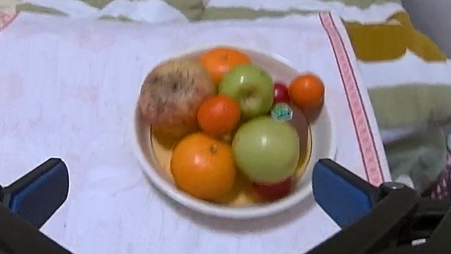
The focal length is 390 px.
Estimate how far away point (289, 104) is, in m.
0.38
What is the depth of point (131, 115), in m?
0.36
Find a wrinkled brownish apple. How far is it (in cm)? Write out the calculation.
Location: (176, 88)
Edge pixels: (156, 130), (194, 60)
Apparent span = sqrt((194 - 156)**2 + (130 - 60)**2) = 80 px
True span ~ 7.4 cm
Distance from the camera = focal length * true span / apparent span = 390 * 7.4 / 80 = 36.1 cm
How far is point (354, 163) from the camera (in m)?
0.36
